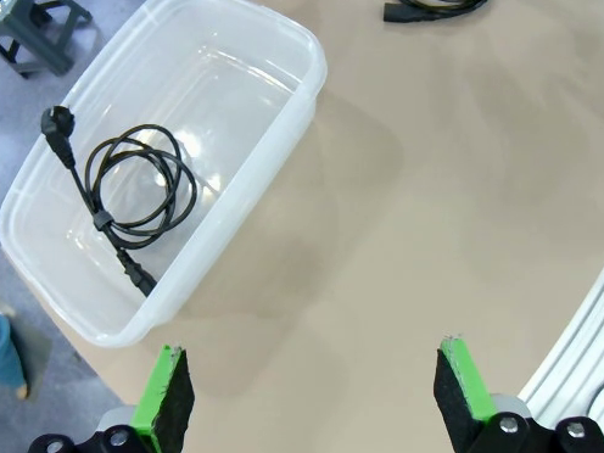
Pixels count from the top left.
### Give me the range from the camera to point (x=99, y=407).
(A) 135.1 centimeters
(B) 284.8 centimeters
A

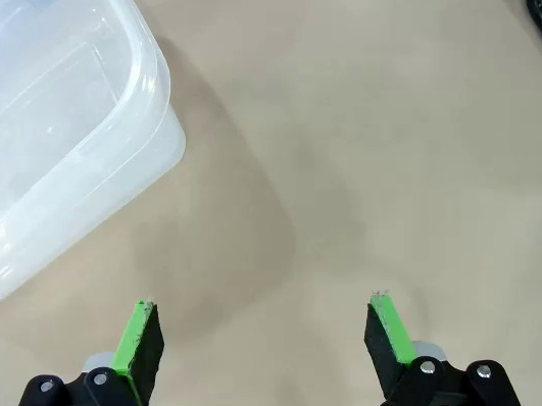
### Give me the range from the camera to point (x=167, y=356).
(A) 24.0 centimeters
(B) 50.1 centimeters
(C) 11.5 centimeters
A

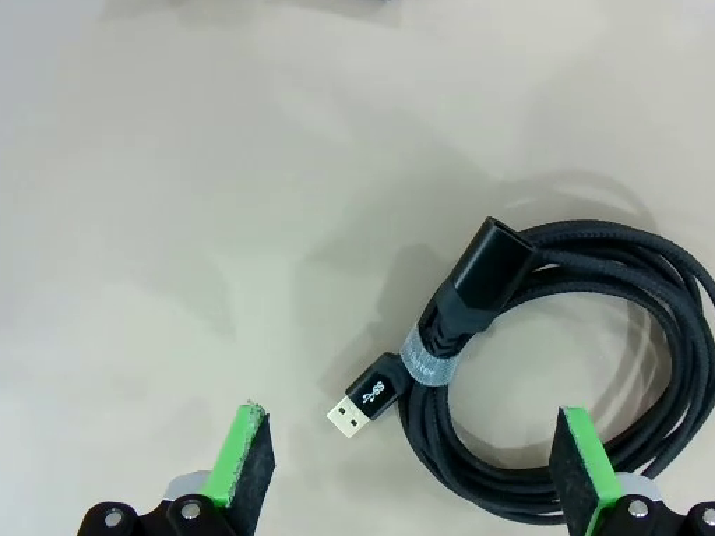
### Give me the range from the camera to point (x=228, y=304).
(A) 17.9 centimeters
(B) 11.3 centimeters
A

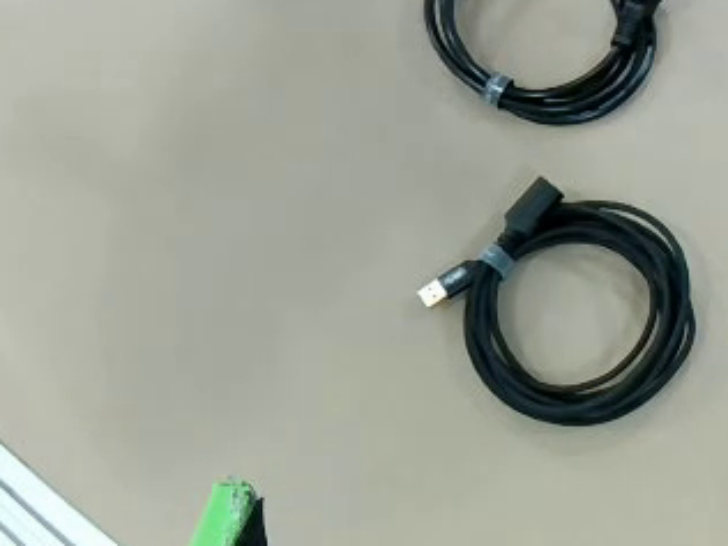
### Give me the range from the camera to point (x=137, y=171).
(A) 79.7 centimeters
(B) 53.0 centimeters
B

